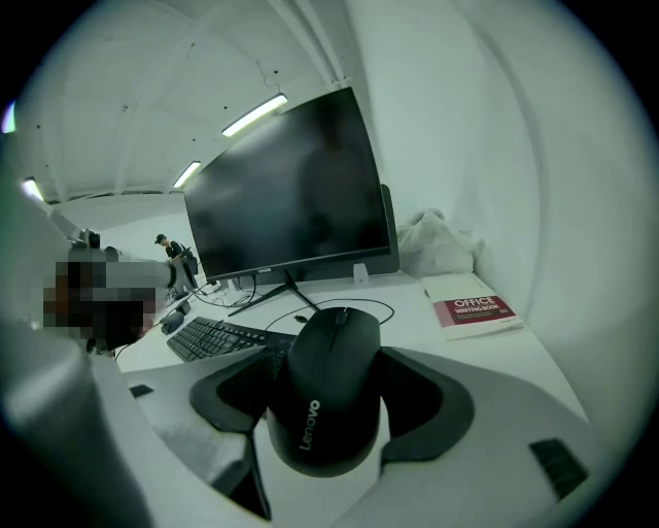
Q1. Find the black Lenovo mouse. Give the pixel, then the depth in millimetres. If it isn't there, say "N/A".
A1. (328, 387), 73 mm

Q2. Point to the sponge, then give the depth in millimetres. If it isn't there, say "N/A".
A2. N/A

